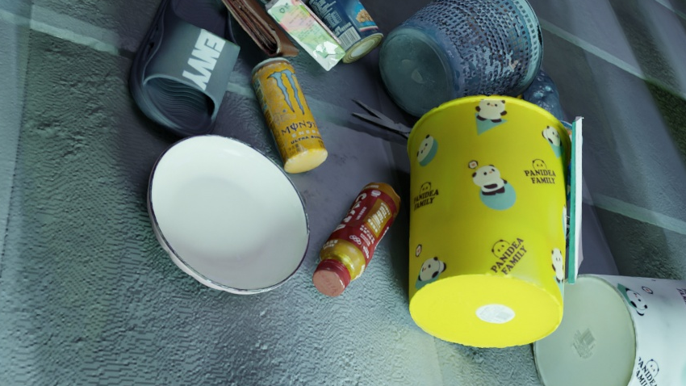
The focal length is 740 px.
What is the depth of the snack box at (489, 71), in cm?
137.9
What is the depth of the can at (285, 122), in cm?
94.8
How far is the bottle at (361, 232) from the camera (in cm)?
90.2
